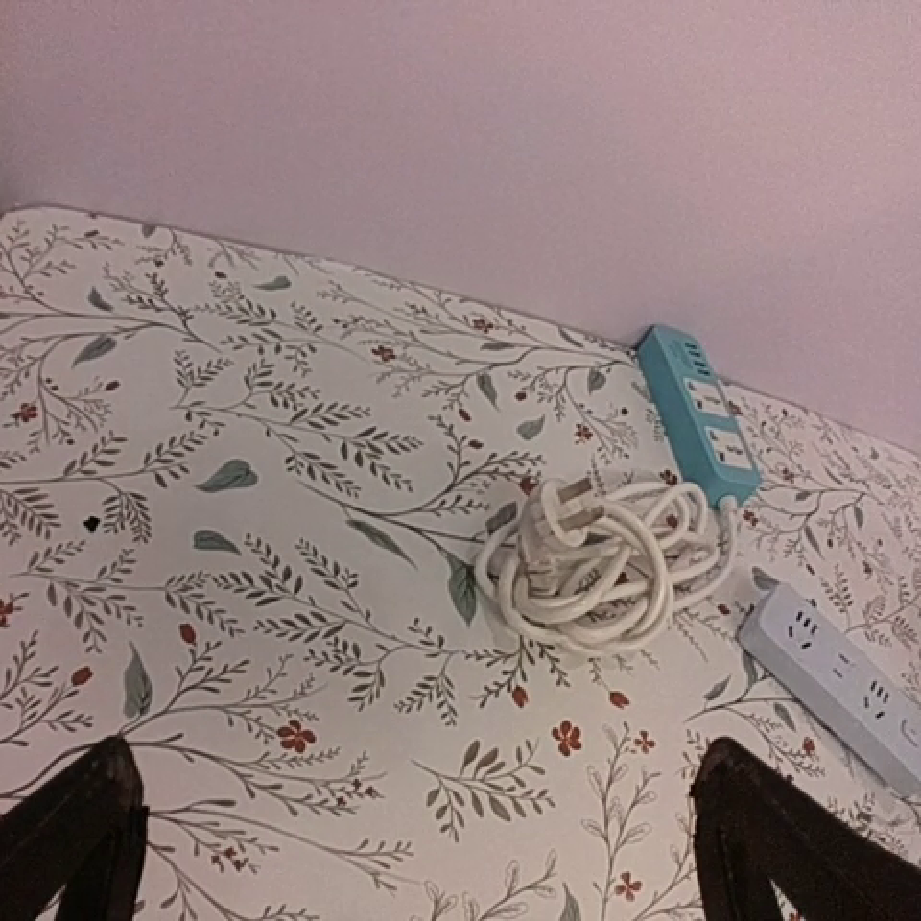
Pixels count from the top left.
If a robot mixed up left and right and fetched what it thought was the right one of the teal power strip and the plug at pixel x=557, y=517 in this image, which would it bring, the plug or the teal power strip? Answer: the plug
To slide the teal power strip to the nearest side edge of the photo, which way should it move, right or left? Answer: right
